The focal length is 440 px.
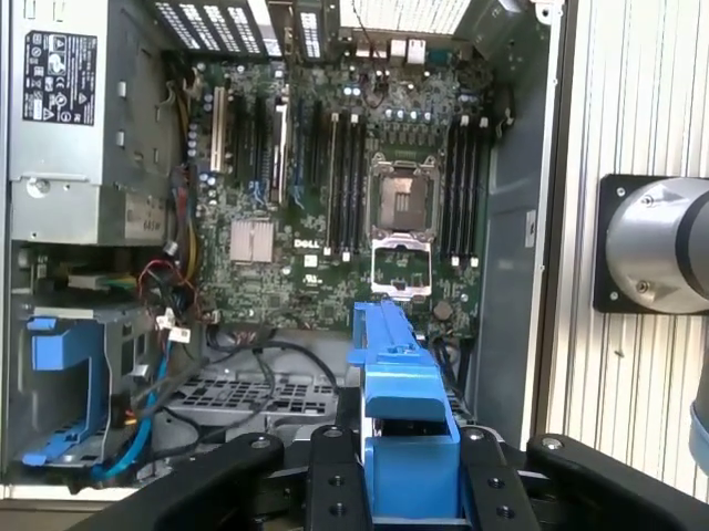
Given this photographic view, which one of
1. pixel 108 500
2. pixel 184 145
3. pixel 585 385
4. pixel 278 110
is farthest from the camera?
pixel 585 385

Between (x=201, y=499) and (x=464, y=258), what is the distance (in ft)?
1.39

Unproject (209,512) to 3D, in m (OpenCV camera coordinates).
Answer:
(-0.030, 0.050, 0.091)

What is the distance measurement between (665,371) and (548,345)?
0.984 ft

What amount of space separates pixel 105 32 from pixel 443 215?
341 millimetres

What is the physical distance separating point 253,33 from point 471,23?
201 millimetres

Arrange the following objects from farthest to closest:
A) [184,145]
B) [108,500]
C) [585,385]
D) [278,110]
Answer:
[585,385] > [184,145] > [278,110] > [108,500]

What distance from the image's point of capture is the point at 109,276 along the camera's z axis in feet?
1.32

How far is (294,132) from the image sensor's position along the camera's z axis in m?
0.44

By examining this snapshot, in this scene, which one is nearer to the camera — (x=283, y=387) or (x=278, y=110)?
(x=278, y=110)

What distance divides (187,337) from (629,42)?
1.949ft

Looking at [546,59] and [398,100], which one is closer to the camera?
[546,59]

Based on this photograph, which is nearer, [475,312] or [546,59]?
[546,59]

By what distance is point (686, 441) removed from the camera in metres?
0.53

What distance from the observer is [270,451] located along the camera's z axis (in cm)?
10.5

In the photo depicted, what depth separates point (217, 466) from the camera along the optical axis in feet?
0.32

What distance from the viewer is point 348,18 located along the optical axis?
1.305ft

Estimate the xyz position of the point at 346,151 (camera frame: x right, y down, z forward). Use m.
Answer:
(-0.008, -0.130, 0.470)

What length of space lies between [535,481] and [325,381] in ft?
1.30

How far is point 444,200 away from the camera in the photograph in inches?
18.79

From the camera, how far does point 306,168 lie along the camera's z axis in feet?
1.54

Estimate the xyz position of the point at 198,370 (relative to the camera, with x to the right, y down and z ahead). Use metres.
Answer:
(-0.170, 0.108, 0.481)

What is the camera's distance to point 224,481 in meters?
0.09
